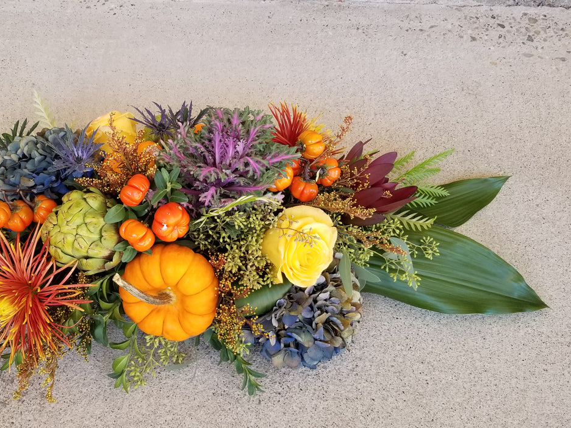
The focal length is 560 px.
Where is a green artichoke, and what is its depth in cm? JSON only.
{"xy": [83, 231], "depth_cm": 46.9}
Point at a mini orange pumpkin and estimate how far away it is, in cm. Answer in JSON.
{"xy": [169, 291], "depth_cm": 50.9}
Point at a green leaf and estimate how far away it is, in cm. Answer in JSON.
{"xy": [459, 278], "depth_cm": 58.8}
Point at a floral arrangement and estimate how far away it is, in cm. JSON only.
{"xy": [184, 238], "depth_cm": 52.8}
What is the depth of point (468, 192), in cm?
64.2
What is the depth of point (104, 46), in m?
0.771
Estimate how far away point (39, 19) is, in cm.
78.5
